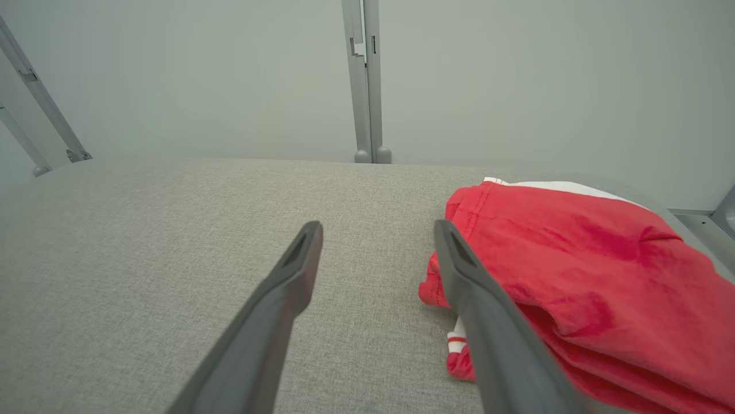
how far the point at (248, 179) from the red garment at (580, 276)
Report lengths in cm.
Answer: 38.5 cm
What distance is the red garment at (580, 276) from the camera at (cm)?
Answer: 15.1 cm
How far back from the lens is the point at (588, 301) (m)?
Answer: 0.132 m
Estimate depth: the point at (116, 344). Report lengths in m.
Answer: 0.212 m
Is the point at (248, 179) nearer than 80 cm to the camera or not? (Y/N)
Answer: Y
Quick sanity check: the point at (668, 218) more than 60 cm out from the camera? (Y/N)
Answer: N
